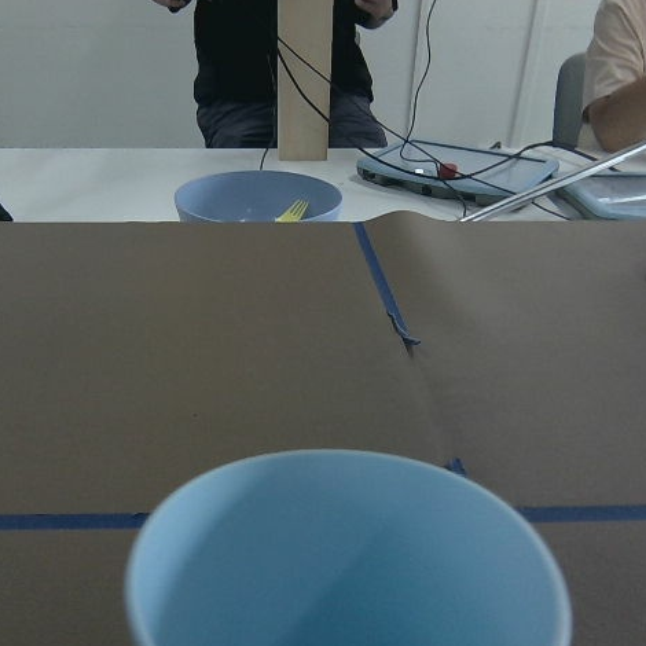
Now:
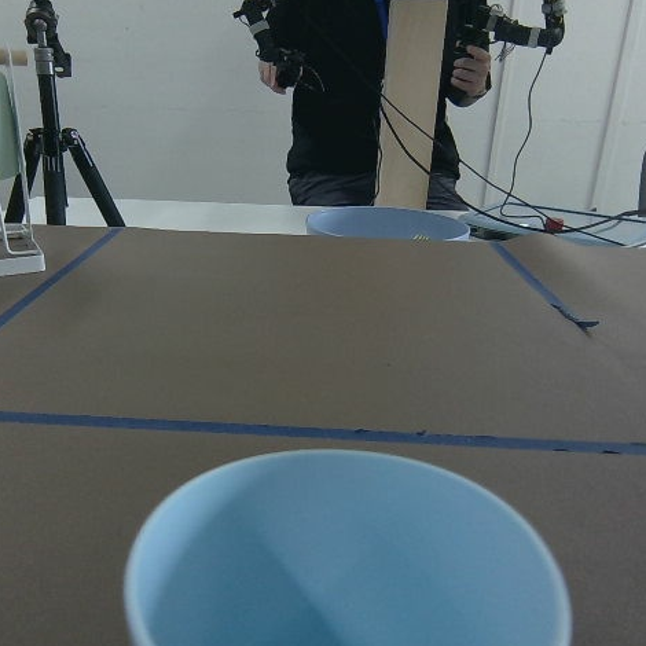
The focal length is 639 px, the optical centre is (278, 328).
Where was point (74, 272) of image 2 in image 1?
out of view
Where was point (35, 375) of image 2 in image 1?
out of view
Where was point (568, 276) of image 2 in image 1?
[417, 270]
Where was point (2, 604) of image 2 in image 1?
out of view
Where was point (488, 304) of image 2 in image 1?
[324, 317]
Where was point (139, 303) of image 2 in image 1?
out of view
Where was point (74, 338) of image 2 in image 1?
out of view
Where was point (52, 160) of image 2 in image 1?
out of view
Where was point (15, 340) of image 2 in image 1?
out of view
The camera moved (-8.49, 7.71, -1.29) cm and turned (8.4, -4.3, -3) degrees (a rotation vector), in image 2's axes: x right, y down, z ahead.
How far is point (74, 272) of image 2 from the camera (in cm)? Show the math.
Same point in image 1: out of view, so can't triangulate
Estimated depth ≈ 50.9 cm
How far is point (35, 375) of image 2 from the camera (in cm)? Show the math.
Same point in image 1: out of view, so can't triangulate
Estimated depth ≈ 34.3 cm
